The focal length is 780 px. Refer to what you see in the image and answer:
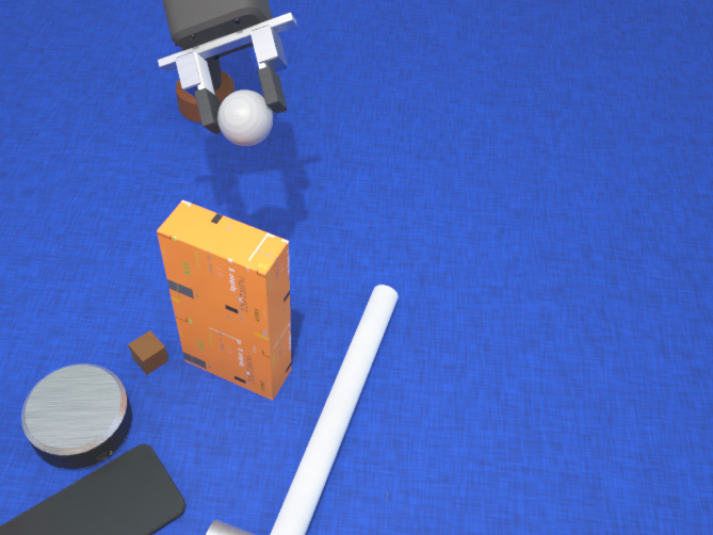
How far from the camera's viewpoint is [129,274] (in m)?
0.762

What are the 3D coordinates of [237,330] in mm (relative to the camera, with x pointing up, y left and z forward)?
(-51, 96, 619)

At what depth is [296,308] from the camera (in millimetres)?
747

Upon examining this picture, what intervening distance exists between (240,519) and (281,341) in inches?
5.70

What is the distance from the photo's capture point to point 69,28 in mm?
1015

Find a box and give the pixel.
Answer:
[229,296]

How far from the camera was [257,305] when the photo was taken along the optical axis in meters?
0.578

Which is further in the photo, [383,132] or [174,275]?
[383,132]

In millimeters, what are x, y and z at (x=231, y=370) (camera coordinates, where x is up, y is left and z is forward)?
(-90, 109, 674)

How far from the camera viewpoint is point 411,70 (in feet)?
3.253

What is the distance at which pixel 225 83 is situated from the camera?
0.902 meters

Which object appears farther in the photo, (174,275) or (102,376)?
(102,376)

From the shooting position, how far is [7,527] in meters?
0.590

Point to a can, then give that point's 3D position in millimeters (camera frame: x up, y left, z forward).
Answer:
[77,416], at (-121, 227, 623)

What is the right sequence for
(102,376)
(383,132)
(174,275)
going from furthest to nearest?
1. (383,132)
2. (102,376)
3. (174,275)

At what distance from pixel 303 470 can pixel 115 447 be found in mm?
158

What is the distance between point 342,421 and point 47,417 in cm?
24.1

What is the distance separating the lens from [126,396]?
2.104 feet

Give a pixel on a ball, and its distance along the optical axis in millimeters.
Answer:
(245, 117), 539 millimeters

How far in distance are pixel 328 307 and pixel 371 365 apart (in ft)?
0.273
